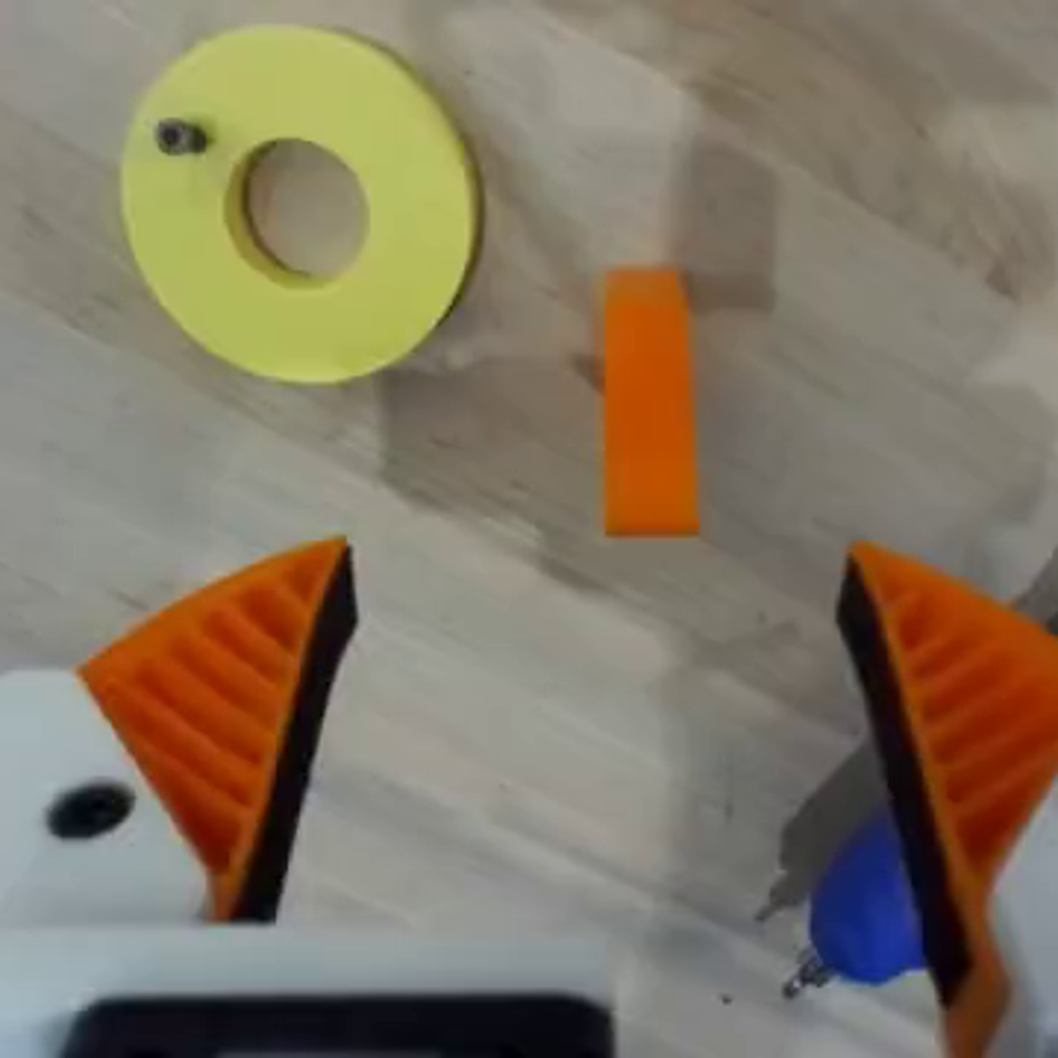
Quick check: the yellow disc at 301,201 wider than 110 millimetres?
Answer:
No.
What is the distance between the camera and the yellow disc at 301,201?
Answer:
28.4 centimetres.
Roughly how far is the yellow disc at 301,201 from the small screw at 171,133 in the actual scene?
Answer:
3.8 centimetres.
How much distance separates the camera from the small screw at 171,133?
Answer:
25.6 centimetres.
